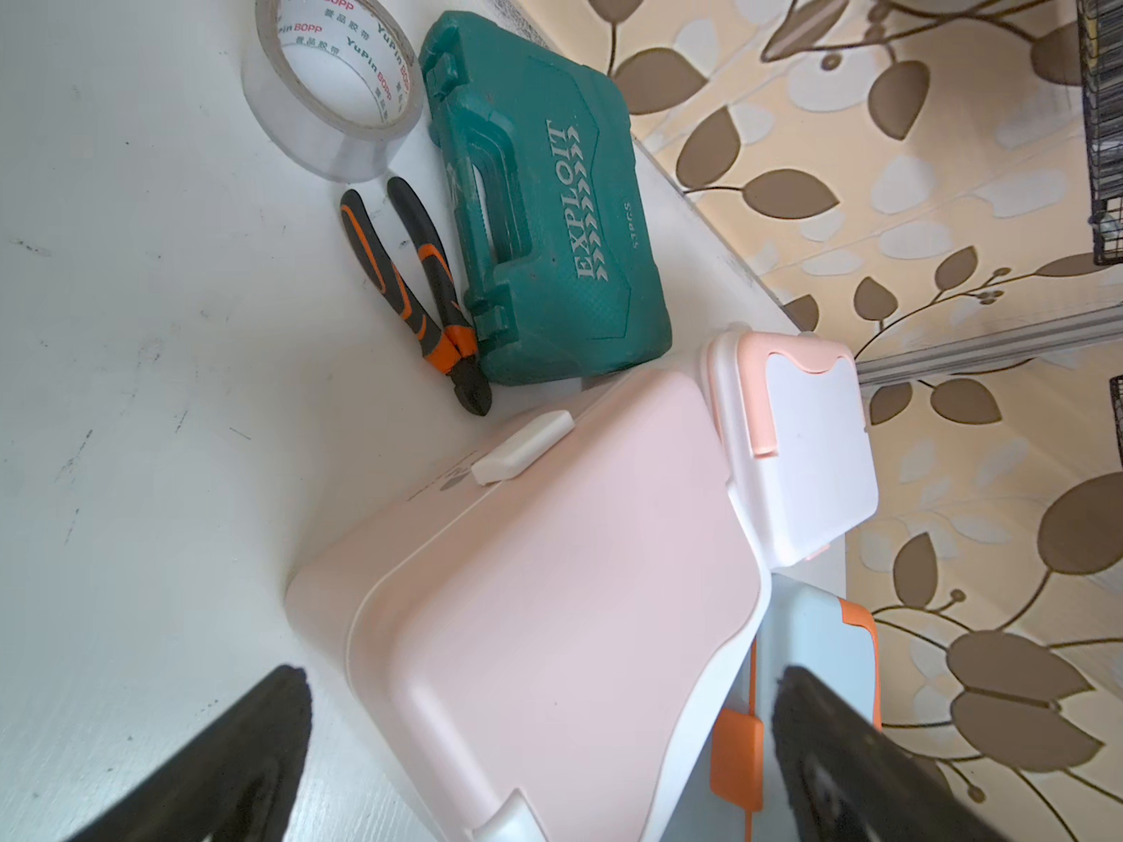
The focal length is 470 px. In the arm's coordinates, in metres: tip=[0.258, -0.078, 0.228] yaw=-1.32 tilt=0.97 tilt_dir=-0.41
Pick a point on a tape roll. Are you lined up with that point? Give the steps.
Tape roll: pixel (330, 63)
Going straight down, the gripper lands at: (399, 641)
Error right in the image ≈ -0.009 m
Error up in the image ≈ 0.321 m
Image right, in the arm's axes = (cos(yaw), sin(yaw)) = (cos(-1.32), sin(-1.32)) = (0.248, -0.969)
Image up, in the arm's axes = (-sin(yaw), cos(yaw)) = (0.969, 0.248)
Move = error right × image right + error up × image up = -0.009 × (0.248, -0.969) + 0.321 × (0.969, 0.248) = (0.309, 0.088) m
Goal = tip + move = (0.258, -0.078) + (0.309, 0.088) = (0.567, 0.010) m
Distance to move = √(0.309² + 0.088²) = 0.321 m
Lined up (within 0.02 m)? 0.321 ≥ 0.02, so no
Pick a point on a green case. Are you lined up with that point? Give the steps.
Green case: pixel (566, 304)
Going straight down, the gripper lands at: (399, 641)
Error right in the image ≈ 0.154 m
Error up in the image ≈ 0.188 m
Image right, in the arm's axes = (cos(yaw), sin(yaw)) = (cos(-1.32), sin(-1.32)) = (0.248, -0.969)
Image up, in the arm's axes = (-sin(yaw), cos(yaw)) = (0.969, 0.248)
Move = error right × image right + error up × image up = 0.154 × (0.248, -0.969) + 0.188 × (0.969, 0.248) = (0.220, -0.103) m
Goal = tip + move = (0.258, -0.078) + (0.220, -0.103) = (0.478, -0.181) m
Distance to move = √(0.220² + (-0.103)²) = 0.243 m
Lined up (within 0.02 m)? 0.243 ≥ 0.02, so no
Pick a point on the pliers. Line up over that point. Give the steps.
Pliers: pixel (448, 348)
Going straight down, the gripper lands at: (399, 641)
Error right in the image ≈ 0.083 m
Error up in the image ≈ 0.149 m
Image right, in the arm's axes = (cos(yaw), sin(yaw)) = (cos(-1.32), sin(-1.32)) = (0.248, -0.969)
Image up, in the arm's axes = (-sin(yaw), cos(yaw)) = (0.969, 0.248)
Move = error right × image right + error up × image up = 0.083 × (0.248, -0.969) + 0.149 × (0.969, 0.248) = (0.165, -0.043) m
Goal = tip + move = (0.258, -0.078) + (0.165, -0.043) = (0.423, -0.121) m
Distance to move = √(0.165² + (-0.043)²) = 0.171 m
Lined up already (within 0.02 m)? 0.171 ≥ 0.02, so no
